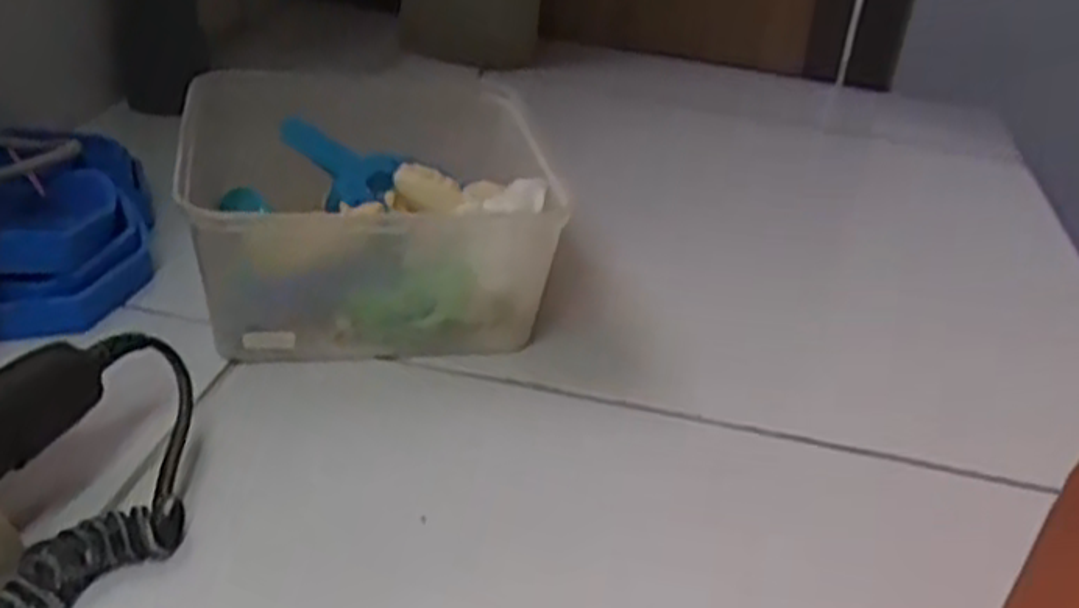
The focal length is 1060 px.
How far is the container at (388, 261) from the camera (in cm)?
47.9
